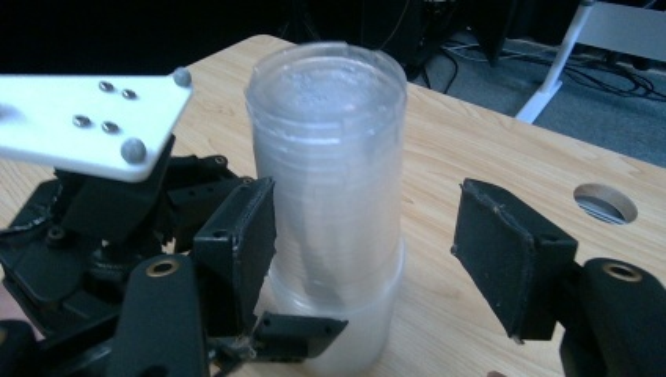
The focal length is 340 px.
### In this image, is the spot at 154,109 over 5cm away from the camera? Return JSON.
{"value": true}

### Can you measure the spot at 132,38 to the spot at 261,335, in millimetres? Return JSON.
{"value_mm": 1278}

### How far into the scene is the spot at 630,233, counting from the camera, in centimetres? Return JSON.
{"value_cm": 28.7}

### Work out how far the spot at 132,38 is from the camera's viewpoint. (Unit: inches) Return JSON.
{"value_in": 43.6}

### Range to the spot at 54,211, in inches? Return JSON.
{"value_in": 4.6}

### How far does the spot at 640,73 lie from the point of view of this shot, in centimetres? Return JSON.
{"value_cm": 161.1}

